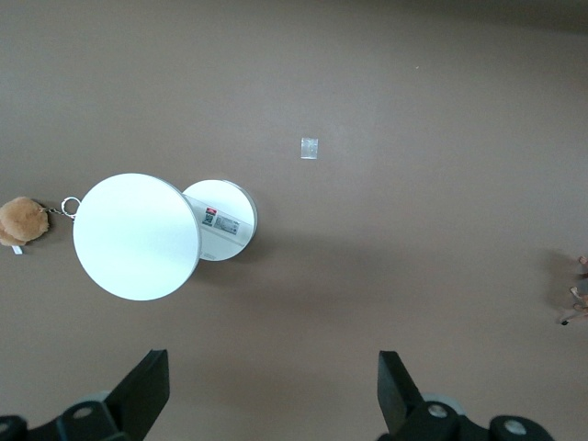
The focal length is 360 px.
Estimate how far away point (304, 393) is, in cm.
58.2
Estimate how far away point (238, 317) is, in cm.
56.5
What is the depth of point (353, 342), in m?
0.57
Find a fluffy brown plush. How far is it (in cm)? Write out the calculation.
Pixel: (23, 218)
Edge pixels: (24, 197), (24, 244)
Span in the image = 244 − 197 = 47 px
Real span ≈ 6.9 cm
Depth = focal length × real span / span in the image = 360 × 6.9 / 47 = 52.9 cm
